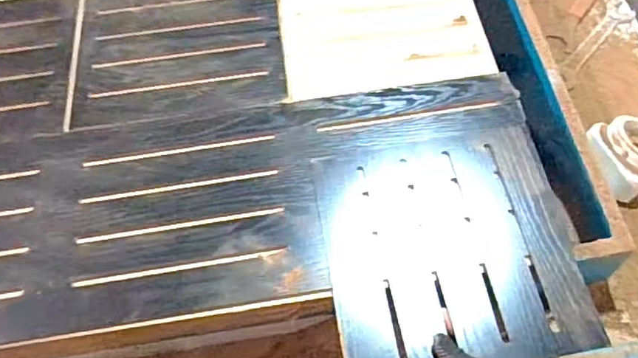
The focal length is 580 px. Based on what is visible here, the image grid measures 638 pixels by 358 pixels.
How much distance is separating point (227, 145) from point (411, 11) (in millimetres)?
362

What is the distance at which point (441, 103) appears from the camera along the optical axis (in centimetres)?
80.3

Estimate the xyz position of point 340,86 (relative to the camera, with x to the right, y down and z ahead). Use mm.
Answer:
(31, -134, 838)

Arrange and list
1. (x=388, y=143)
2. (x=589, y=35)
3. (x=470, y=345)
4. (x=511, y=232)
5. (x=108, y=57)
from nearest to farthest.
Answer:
(x=470, y=345) < (x=511, y=232) < (x=388, y=143) < (x=108, y=57) < (x=589, y=35)

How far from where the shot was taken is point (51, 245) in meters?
0.754

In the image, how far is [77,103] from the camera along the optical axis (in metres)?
0.860

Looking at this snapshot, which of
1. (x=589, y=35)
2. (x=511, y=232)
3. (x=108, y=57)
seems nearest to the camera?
(x=511, y=232)

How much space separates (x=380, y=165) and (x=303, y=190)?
10.7 centimetres

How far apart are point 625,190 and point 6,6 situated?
1036mm

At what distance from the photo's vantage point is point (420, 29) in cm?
88.5

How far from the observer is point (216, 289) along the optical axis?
712 millimetres

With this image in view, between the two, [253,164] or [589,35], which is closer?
[253,164]

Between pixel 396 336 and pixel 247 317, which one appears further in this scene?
pixel 247 317

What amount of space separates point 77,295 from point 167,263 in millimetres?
111

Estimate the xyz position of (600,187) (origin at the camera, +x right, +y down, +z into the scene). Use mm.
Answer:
(392, 12, 776)

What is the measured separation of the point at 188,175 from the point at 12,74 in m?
0.342

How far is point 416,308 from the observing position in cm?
65.7

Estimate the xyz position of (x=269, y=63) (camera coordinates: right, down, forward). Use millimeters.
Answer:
(-73, -174, 878)

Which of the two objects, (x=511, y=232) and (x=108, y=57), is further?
(x=108, y=57)

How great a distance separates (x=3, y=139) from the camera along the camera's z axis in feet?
2.778

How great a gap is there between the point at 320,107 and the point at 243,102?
4.57 inches

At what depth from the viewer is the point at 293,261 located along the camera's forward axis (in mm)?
702

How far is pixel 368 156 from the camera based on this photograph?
30.23 inches
